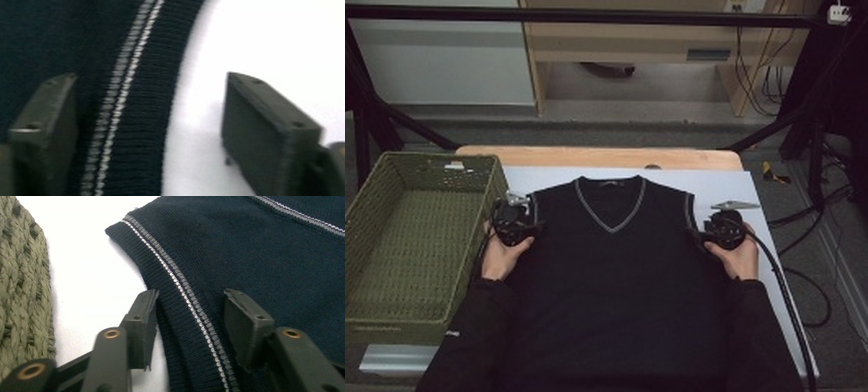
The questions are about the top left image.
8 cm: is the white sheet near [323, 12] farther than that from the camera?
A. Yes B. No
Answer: A
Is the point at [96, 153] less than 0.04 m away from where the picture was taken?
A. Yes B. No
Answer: B
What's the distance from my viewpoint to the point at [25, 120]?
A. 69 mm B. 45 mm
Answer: A
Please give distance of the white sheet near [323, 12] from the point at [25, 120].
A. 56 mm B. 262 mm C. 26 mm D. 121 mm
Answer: D
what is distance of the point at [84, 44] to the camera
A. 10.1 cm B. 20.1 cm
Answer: A
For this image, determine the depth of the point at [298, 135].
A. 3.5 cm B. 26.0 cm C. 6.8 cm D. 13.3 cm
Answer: C
